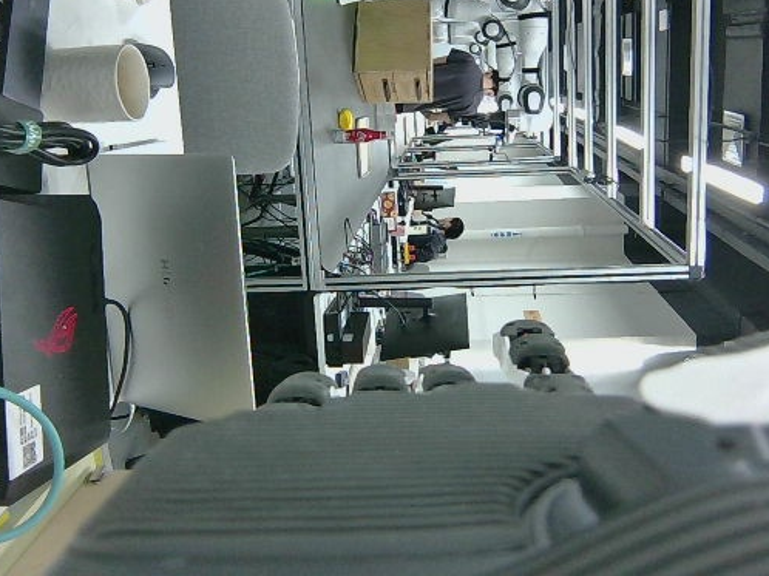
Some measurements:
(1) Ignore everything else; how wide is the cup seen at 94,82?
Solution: 10.8 cm.
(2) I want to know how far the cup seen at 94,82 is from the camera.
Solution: 76.5 cm.
